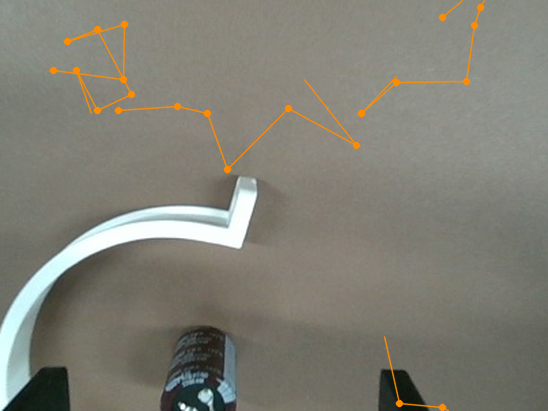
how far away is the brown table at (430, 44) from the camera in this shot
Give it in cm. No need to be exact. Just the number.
23
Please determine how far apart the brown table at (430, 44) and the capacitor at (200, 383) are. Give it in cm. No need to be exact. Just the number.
17
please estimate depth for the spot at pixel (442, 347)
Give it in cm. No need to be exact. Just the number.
25
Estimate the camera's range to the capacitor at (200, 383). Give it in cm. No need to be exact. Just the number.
20
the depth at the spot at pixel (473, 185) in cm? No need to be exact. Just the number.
24
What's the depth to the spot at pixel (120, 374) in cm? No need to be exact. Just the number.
25
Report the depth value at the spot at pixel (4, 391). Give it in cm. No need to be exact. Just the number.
22
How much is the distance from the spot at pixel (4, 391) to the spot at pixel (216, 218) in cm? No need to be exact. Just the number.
12
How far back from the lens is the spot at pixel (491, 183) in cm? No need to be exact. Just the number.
24
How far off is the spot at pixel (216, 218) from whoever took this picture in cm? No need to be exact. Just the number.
22
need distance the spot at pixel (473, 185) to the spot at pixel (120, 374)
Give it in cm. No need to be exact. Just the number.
18
